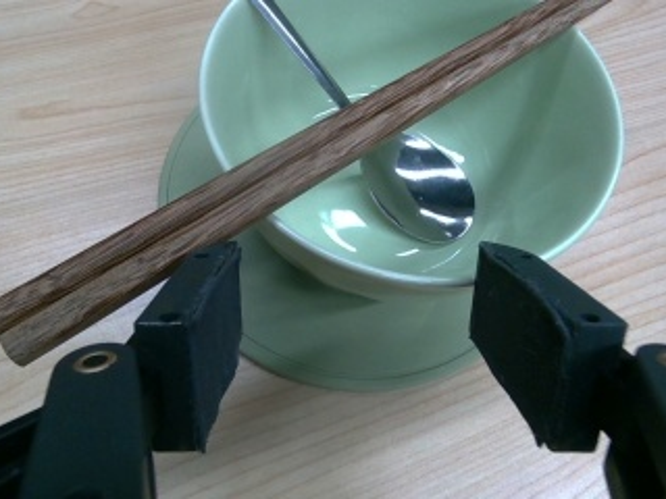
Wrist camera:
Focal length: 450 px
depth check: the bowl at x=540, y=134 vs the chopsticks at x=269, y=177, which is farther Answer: bowl
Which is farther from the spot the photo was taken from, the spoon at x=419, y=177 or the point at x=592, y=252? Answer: point at x=592, y=252
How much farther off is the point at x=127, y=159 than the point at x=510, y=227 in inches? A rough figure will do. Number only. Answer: 1
